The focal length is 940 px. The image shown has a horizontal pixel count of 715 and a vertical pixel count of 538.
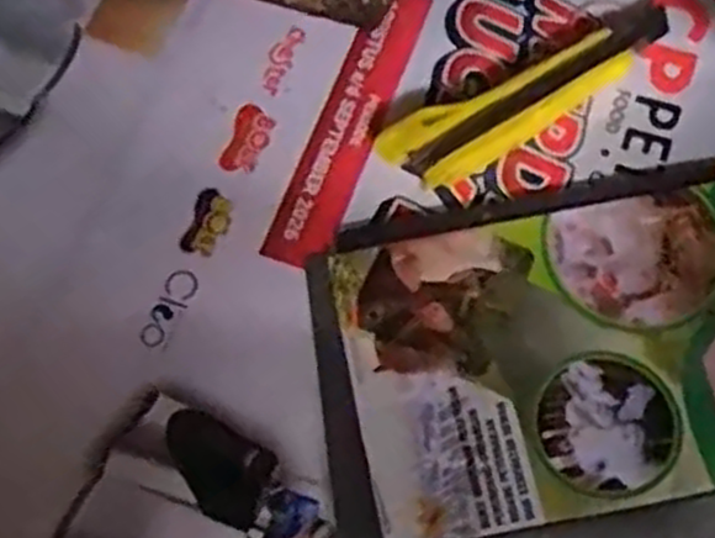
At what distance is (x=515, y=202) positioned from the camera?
1.522 feet

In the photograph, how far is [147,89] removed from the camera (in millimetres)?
501

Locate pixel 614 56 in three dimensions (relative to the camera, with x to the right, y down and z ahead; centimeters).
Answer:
(13.3, -10.9, 48.9)

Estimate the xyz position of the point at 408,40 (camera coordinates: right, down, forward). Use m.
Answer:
(0.028, -0.122, 0.509)

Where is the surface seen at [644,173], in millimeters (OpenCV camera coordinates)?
(145, -48, 473)

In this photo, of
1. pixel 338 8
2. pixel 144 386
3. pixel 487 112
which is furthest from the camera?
pixel 487 112

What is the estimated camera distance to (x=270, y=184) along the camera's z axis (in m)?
0.475

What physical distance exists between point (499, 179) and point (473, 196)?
0.017 m

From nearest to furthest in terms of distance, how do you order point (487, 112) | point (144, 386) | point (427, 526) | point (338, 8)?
point (338, 8), point (427, 526), point (144, 386), point (487, 112)

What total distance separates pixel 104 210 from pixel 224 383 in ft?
0.366

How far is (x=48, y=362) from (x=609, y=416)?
261 mm

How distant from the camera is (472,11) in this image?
0.513 meters

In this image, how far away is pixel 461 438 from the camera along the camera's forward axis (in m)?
0.410

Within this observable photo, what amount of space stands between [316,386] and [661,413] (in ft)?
0.511

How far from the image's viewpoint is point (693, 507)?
0.396 m

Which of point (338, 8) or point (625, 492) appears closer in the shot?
point (338, 8)

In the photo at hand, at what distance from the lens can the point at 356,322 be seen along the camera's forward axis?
0.435m

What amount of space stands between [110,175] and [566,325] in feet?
0.783

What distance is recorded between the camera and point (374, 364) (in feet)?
1.403

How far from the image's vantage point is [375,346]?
430 mm

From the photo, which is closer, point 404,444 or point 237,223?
point 404,444

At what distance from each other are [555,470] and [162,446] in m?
0.177
